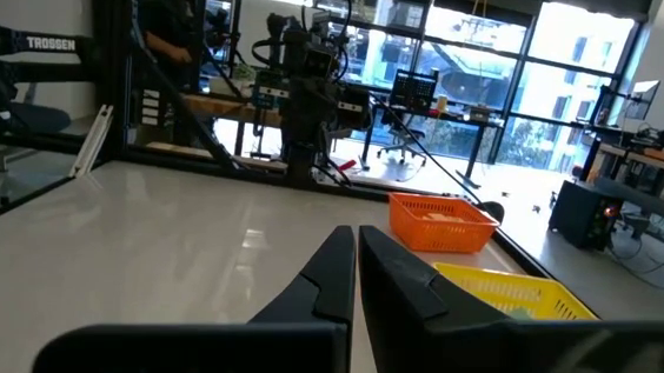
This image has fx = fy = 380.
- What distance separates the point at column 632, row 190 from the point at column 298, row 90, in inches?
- approx 137 inches
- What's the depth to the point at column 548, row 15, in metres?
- Maybe 4.07 metres.
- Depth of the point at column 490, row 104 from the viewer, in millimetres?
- Estimated at 4251 millimetres.
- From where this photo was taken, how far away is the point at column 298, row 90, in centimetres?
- Close to 59 centimetres.
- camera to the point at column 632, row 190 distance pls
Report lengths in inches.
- It's roughly 120 inches from the lens.
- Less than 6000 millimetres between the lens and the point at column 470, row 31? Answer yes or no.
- Yes.
